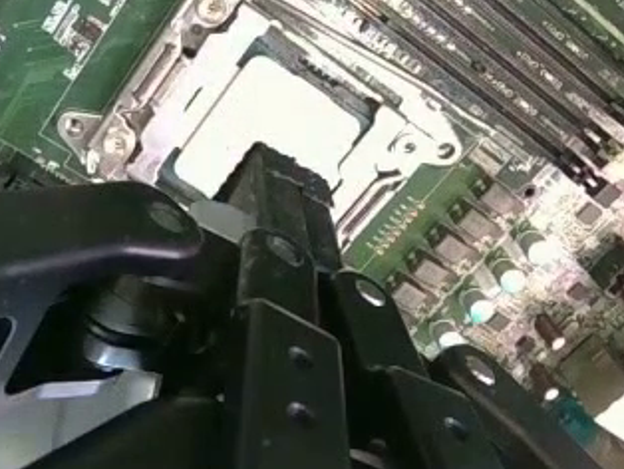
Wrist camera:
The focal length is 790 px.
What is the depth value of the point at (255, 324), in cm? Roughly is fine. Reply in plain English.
The estimated depth of the point at (255, 324) from the camera is 10cm.

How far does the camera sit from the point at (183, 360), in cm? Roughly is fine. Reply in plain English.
From the lens, the point at (183, 360) is about 11cm away.

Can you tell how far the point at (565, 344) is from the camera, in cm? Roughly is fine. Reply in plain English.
Looking through the camera, the point at (565, 344) is about 29cm away.

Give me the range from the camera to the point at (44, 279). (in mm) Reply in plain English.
The camera sees the point at (44, 279) at a depth of 92mm.

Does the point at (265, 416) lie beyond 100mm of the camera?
No.

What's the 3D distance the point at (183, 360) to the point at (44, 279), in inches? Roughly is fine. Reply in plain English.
Measured point to point, the point at (183, 360) and the point at (44, 279) are 1in apart.

